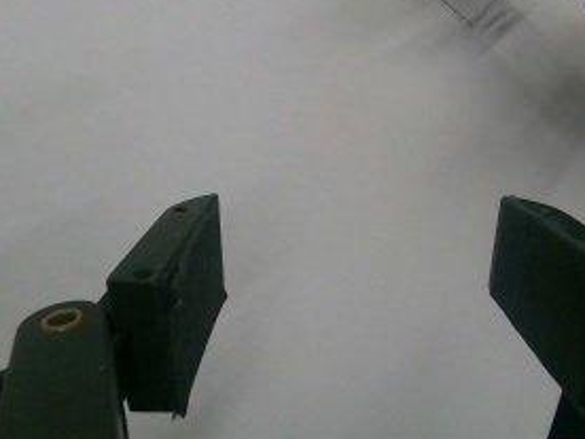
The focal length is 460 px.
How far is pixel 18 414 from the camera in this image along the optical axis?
5.3 centimetres

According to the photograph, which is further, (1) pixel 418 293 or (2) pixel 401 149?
(2) pixel 401 149

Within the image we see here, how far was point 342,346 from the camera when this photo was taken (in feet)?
0.571

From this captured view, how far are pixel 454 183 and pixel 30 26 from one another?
21.0 centimetres

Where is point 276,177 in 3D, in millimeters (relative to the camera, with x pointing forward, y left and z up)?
(202, 7, 18)

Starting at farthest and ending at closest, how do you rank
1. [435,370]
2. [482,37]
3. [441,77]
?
1. [482,37]
2. [441,77]
3. [435,370]

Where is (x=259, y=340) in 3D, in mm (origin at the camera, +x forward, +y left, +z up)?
(163, 11, -43)

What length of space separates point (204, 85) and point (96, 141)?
0.189 ft

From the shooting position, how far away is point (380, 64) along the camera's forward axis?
0.272 metres

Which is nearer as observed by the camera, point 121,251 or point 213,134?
point 121,251

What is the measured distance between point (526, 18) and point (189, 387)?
1.398 feet

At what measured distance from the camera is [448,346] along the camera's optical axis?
0.192m

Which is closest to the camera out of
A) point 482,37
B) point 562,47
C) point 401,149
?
point 401,149

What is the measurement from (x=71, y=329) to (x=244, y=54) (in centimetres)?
19.2

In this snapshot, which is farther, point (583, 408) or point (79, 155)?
point (79, 155)

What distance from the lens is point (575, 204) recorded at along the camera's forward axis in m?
0.281

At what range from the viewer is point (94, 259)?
6.14 inches

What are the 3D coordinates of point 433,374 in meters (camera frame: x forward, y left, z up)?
(0.183, -0.057, -0.063)

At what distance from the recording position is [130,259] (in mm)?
78

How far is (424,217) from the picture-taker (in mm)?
225

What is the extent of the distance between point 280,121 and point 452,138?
0.357 ft

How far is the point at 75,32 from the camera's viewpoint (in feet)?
0.651

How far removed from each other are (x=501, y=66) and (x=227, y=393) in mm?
299
